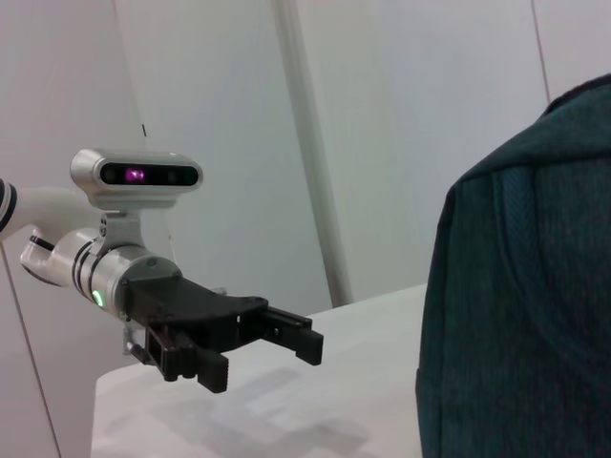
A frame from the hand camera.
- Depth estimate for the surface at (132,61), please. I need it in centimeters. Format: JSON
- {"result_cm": 130.5}
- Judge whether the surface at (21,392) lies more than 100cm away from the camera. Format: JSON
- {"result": true}
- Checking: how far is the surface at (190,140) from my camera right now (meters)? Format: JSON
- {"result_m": 1.325}
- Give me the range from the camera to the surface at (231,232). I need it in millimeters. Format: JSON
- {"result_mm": 1349}
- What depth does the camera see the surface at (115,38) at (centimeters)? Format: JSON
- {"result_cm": 130.6}
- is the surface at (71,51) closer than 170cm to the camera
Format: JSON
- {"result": true}
